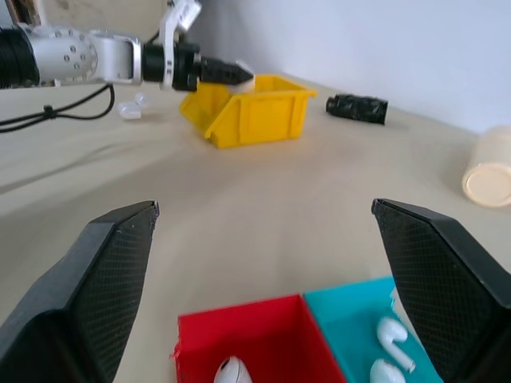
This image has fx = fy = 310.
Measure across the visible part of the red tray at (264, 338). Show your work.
True size ≈ 7.8 cm
Opposite edges: (180, 338), (322, 338)
Size in the image = 322 − 180 = 142 px
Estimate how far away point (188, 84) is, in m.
0.39
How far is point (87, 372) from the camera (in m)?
0.06
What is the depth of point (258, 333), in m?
0.19
